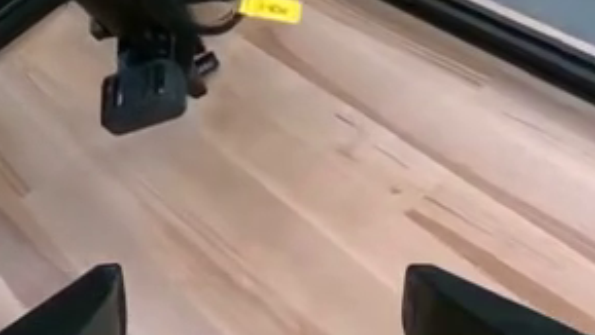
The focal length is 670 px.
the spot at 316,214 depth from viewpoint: 44.6 centimeters.
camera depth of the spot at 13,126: 54.5 centimeters.
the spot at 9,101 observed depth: 56.5 centimeters.
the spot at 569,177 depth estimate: 43.2 centimeters.
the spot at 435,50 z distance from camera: 51.0 centimeters.
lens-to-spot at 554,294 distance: 39.1 centimeters.
